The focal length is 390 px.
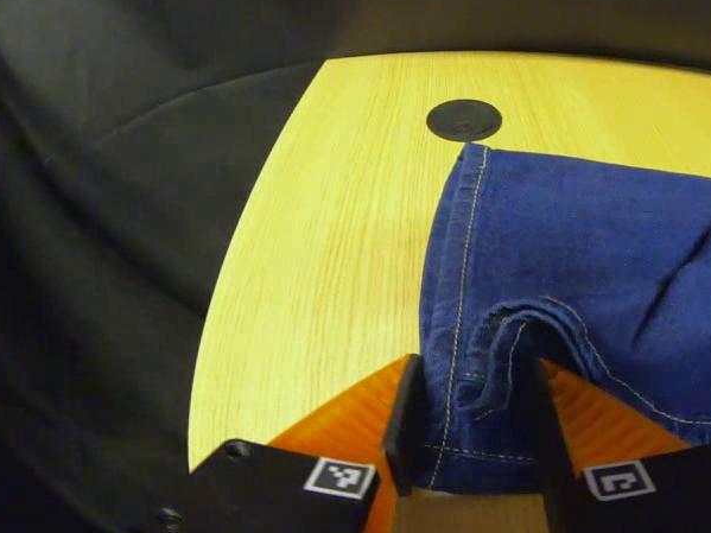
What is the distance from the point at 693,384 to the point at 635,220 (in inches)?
3.92

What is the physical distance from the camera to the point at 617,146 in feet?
0.65

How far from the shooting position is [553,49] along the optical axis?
273mm

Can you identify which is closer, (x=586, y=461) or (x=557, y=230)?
(x=586, y=461)

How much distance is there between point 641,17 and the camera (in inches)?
7.93

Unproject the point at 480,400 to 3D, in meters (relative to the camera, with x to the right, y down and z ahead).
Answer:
(0.041, 0.057, 0.127)

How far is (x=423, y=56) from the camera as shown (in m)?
0.31

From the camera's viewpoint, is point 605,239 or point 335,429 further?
point 605,239

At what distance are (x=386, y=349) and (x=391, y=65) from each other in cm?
28.7

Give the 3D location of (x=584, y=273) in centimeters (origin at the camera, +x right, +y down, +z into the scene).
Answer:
(9.8, 0.6, 14.3)

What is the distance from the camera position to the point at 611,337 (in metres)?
0.12

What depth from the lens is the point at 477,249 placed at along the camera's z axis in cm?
16.4

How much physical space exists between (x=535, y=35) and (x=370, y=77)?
0.542 feet

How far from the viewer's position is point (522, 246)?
0.16 meters

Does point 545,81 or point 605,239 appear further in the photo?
point 545,81

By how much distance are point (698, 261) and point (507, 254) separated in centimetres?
9.6

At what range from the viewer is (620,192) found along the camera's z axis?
0.539 feet

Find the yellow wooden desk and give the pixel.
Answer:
[315,259]
